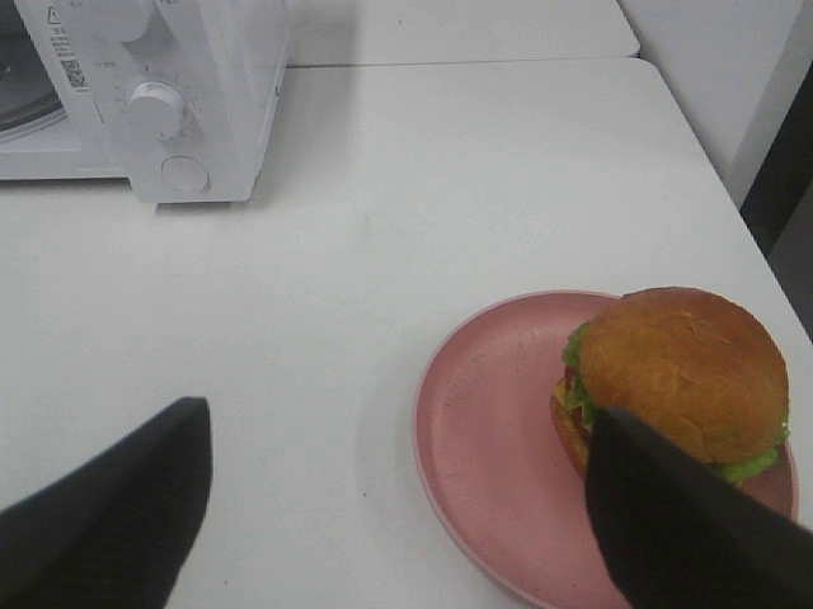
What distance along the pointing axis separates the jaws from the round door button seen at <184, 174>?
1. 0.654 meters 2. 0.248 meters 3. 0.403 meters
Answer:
3
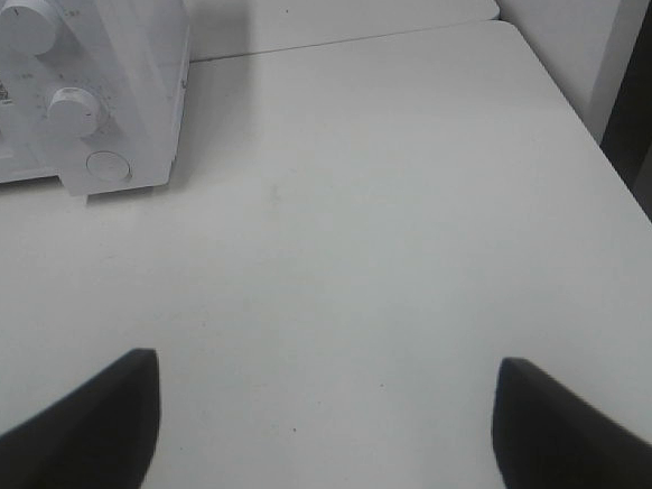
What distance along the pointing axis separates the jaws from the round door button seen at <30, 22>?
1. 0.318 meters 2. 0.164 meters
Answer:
1
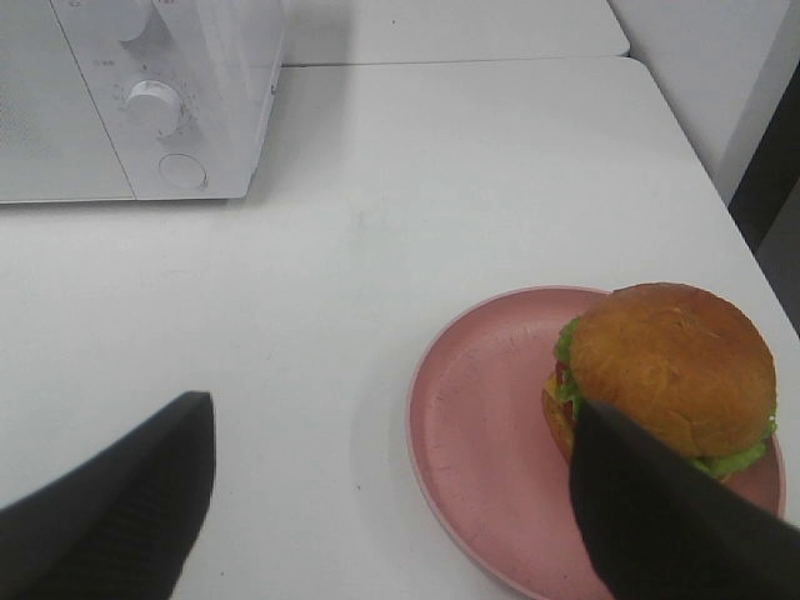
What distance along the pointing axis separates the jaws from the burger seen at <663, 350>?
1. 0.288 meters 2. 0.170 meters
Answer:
2
